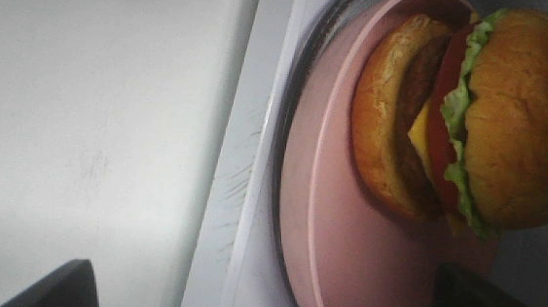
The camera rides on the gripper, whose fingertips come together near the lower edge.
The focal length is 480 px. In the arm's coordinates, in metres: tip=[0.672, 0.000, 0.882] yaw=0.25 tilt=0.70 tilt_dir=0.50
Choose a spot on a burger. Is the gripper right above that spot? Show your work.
Burger: pixel (499, 119)
Where the gripper would land: (77, 192)
Gap right in the image: about 0.127 m
Gap up in the image: about 0.035 m
Image right, in the arm's axes = (cos(yaw), sin(yaw)) = (cos(0.25), sin(0.25)) = (0.969, 0.247)
Image up, in the arm's axes = (-sin(yaw), cos(yaw)) = (-0.247, 0.969)
Move = gap right * image right + gap up * image up = 0.127 * (0.969, 0.247) + 0.035 * (-0.247, 0.969) = (0.114, 0.065) m
Goal = tip + move = (0.672, 0.000) + (0.114, 0.065) = (0.786, 0.065) m
Distance to move = sqrt(0.114^2 + 0.065^2) = 0.131 m
Lined up (within 0.02 m)? 0.131 >= 0.02, so no
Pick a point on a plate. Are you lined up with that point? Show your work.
Plate: pixel (344, 275)
Where the gripper would land: (77, 192)
Gap right in the image: about 0.121 m
Gap up in the image: about -0.056 m
Image right, in the arm's axes = (cos(yaw), sin(yaw)) = (cos(0.25), sin(0.25)) = (0.969, 0.247)
Image up, in the arm's axes = (-sin(yaw), cos(yaw)) = (-0.247, 0.969)
Move = gap right * image right + gap up * image up = 0.121 * (0.969, 0.247) + (-0.056) * (-0.247, 0.969) = (0.131, -0.024) m
Goal = tip + move = (0.672, 0.000) + (0.131, -0.024) = (0.803, -0.024) m
Distance to move = sqrt(0.131^2 + (-0.024)^2) = 0.133 m
Lined up (within 0.02 m)? 0.133 >= 0.02, so no
